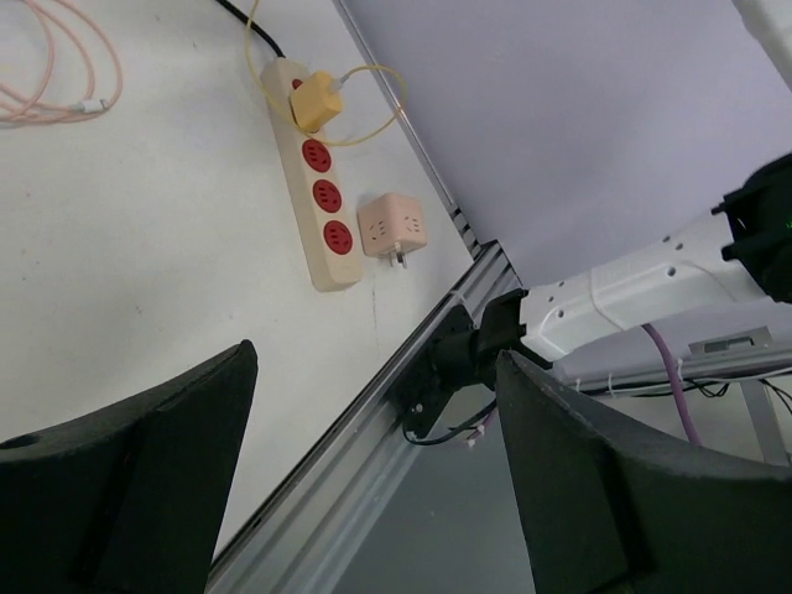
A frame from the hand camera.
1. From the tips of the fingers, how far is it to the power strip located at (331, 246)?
34.6 centimetres
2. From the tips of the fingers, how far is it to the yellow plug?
39.1 centimetres
